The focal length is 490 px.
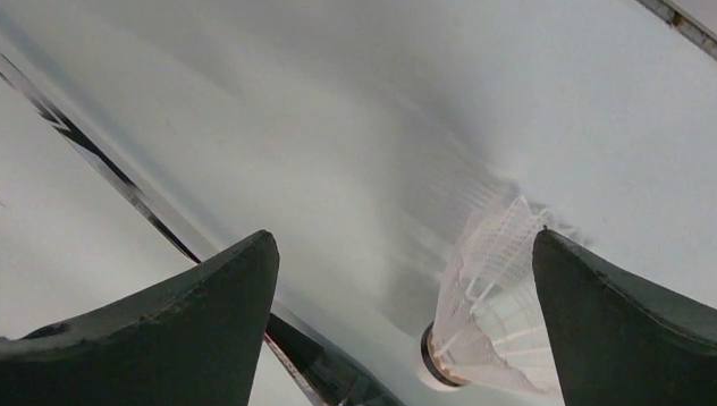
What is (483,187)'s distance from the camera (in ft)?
0.55

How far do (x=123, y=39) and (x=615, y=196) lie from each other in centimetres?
19.0

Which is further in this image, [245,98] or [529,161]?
[245,98]

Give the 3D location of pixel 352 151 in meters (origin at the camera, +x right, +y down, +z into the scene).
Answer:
(-0.002, -0.019, 0.180)

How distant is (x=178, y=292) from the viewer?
0.10 m

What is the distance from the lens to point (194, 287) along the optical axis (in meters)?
0.10

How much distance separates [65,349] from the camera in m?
0.07

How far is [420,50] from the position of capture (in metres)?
0.15

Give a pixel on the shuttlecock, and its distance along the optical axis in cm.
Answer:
(483, 307), 18.2 cm

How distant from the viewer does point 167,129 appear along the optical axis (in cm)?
20.6

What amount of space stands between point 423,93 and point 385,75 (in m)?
0.01

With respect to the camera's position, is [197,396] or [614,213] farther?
[614,213]

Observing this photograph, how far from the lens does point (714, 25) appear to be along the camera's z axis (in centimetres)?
12.6

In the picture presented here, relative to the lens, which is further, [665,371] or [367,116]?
[367,116]

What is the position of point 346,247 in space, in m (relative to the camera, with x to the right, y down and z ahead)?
(-0.004, 0.018, 0.201)

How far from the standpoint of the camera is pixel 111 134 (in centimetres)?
21.8

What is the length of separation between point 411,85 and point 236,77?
67mm

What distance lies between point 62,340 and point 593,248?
0.498 feet
